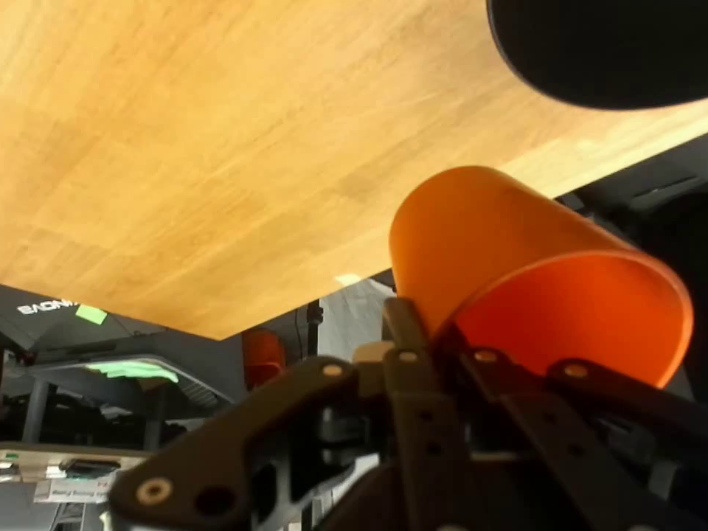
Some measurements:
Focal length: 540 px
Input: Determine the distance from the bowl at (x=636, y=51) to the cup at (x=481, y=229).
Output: Around 169mm
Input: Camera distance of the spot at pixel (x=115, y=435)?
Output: Around 2778mm
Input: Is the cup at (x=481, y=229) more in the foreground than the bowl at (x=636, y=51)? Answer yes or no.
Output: Yes
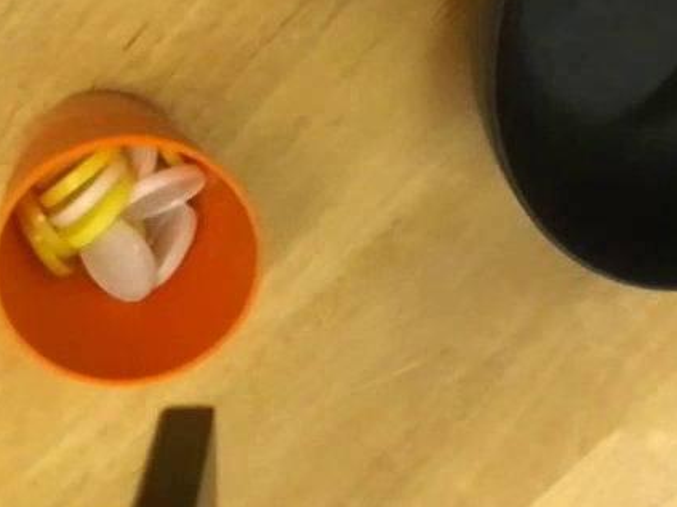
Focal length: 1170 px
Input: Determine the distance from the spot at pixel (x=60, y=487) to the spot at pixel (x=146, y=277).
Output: Around 126mm
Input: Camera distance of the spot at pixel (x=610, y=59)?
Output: Around 438mm
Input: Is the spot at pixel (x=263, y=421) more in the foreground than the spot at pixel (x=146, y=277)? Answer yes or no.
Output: No
